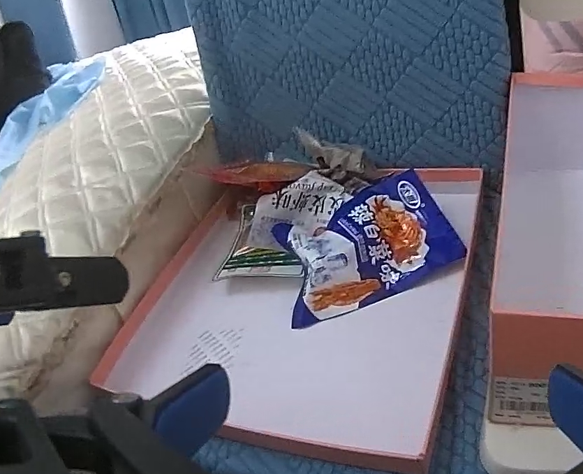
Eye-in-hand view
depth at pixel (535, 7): 48.4 cm
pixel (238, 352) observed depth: 50.0 cm
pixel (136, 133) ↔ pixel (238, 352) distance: 29.9 cm
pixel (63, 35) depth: 170.5 cm
